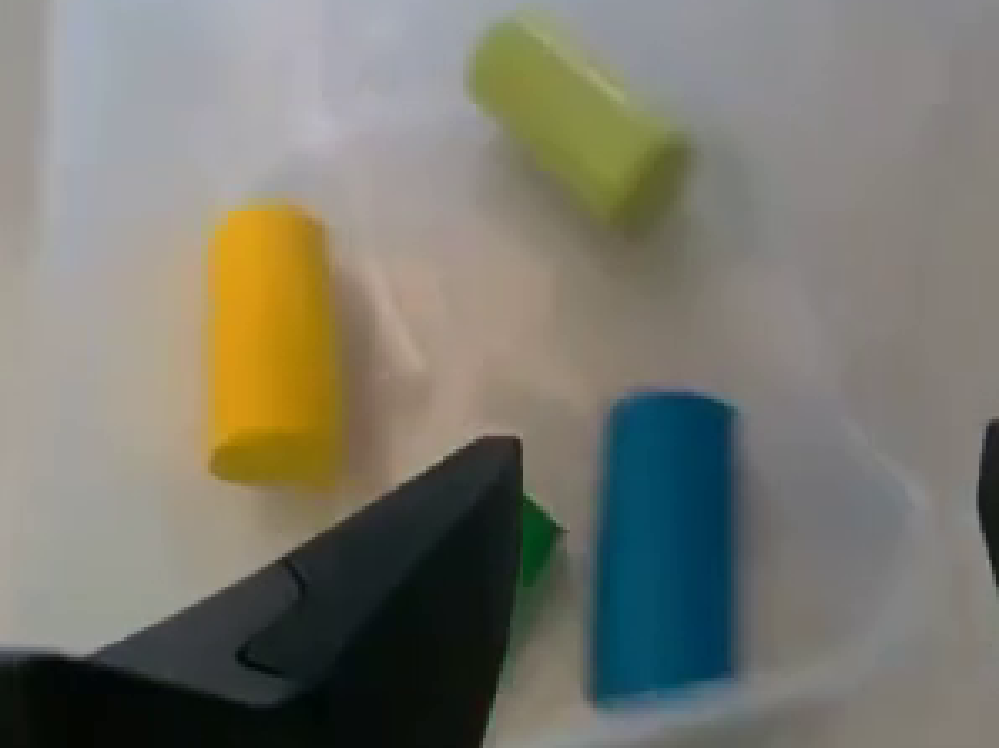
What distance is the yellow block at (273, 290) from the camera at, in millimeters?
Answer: 244
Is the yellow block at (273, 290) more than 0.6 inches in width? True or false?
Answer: True.
